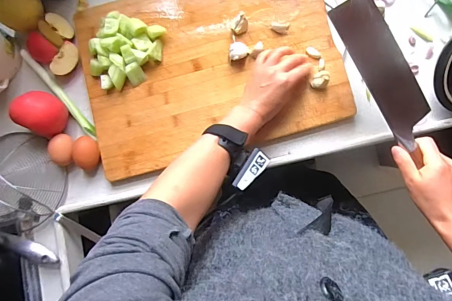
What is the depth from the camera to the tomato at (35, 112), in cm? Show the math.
Edge pixels: (12, 100), (66, 127)
Real size parallel to the image plane ≈ 10.3 cm
Size in pixels = √((66 - 12)² + (127 - 100)²) = 60 px
Focal length ≈ 320 px
Depth = focal length × real size / size in pixels = 320 × 10.3 / 60 = 54.9 cm
